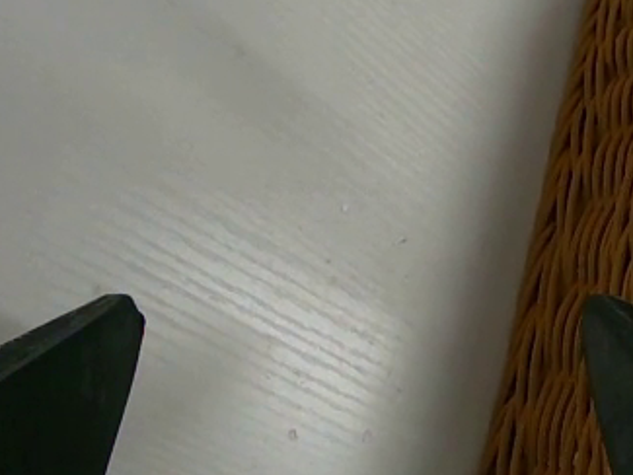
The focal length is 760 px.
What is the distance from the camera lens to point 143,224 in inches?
8.08

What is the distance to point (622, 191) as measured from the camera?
229mm

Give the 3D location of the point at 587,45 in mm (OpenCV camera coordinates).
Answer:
(101, -72, 275)

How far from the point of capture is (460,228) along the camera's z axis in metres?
0.25

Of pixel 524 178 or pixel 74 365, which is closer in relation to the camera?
pixel 74 365

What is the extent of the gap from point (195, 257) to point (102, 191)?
30 mm

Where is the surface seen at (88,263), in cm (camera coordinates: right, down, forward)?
(-5.7, 0.7, 19.8)

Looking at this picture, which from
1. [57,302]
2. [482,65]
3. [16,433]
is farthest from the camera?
[482,65]

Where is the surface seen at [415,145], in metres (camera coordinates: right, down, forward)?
(0.033, -0.030, 0.247)

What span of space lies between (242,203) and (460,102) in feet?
0.29

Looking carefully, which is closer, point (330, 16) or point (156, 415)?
point (156, 415)

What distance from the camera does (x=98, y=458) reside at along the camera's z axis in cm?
13.6

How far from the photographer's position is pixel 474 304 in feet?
0.82

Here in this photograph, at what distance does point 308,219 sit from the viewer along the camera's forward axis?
22.7 cm

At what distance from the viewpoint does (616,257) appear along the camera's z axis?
0.22m

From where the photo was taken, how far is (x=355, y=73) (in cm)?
24.0

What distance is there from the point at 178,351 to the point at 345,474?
2.44 inches

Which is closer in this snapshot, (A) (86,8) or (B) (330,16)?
(A) (86,8)

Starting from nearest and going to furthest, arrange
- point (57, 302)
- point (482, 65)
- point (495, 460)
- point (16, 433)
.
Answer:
point (16, 433) < point (57, 302) < point (495, 460) < point (482, 65)

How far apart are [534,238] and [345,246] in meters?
0.07

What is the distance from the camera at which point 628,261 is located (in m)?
0.22

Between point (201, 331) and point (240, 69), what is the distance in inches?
3.00
